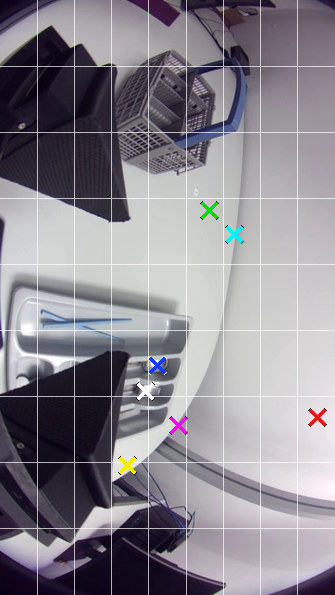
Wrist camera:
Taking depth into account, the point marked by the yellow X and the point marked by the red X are 24.4 inches apart.
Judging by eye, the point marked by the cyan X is 27.3 inches from the camera.
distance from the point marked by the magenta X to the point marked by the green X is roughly 35.1 inches
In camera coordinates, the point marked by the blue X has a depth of 17.7 inches.
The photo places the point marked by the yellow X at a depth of 17.5 inches.
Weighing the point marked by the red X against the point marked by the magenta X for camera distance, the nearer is the point marked by the red X.
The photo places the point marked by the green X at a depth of 21.9 inches.
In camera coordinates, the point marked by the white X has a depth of 17.5 inches.
